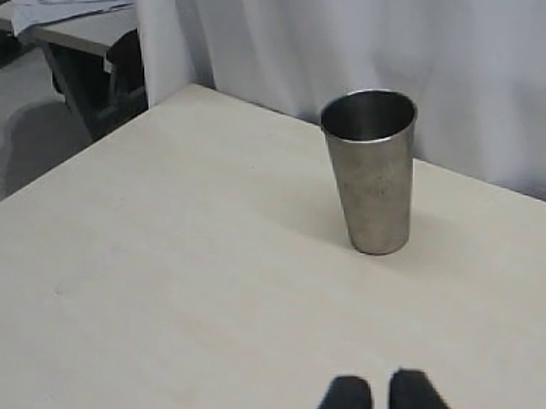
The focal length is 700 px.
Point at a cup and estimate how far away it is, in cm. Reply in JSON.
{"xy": [369, 123], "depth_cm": 69.3}
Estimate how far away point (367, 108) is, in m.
0.685
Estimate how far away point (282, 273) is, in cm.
70.9
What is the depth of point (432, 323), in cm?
64.2
